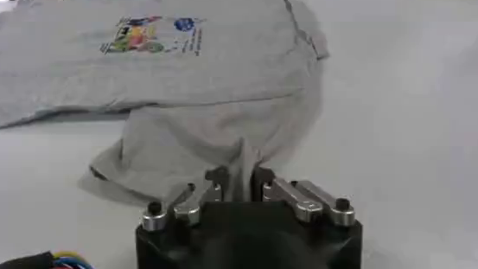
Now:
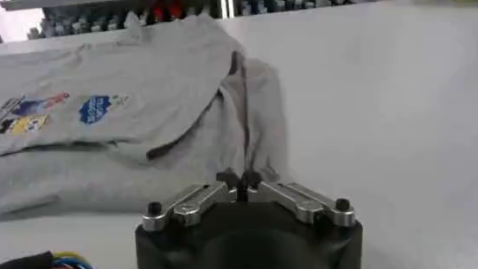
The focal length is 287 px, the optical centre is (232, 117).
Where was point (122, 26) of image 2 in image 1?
out of view
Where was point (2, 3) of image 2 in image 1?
out of view
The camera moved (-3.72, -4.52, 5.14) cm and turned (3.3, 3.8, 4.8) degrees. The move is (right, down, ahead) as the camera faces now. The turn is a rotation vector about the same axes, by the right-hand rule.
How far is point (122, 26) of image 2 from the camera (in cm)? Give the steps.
Same point in image 1: out of view, so can't triangulate
Estimated depth: about 130.0 cm
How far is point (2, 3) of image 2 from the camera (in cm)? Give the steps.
Same point in image 1: out of view, so can't triangulate
Estimated depth: about 118.7 cm
